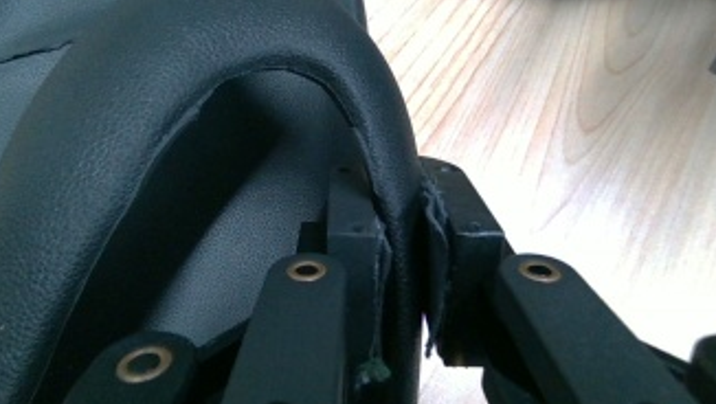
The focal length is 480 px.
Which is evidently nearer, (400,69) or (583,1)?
(400,69)

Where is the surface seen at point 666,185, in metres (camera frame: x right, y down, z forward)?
(0.119, -0.006, 0.185)

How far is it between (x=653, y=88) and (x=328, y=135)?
148 millimetres

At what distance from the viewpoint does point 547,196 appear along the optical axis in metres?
0.165

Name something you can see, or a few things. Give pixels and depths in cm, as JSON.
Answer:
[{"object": "strap", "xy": [396, 200], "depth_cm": 8.3}]

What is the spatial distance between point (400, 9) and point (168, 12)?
0.352ft

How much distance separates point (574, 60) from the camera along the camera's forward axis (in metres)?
0.179

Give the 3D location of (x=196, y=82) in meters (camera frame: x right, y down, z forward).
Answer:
(-0.022, -0.017, 0.064)

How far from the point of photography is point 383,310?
83 mm

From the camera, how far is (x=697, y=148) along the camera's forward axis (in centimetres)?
19.5

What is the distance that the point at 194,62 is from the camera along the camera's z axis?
0.211 feet

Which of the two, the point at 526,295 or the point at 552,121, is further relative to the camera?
the point at 552,121

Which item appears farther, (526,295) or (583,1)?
(583,1)

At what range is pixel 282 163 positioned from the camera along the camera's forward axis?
112 millimetres

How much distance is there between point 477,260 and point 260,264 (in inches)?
2.31

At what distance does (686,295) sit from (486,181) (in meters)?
0.093

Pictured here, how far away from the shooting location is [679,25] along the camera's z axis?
20.3 cm

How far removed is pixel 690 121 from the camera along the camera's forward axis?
19.6 cm
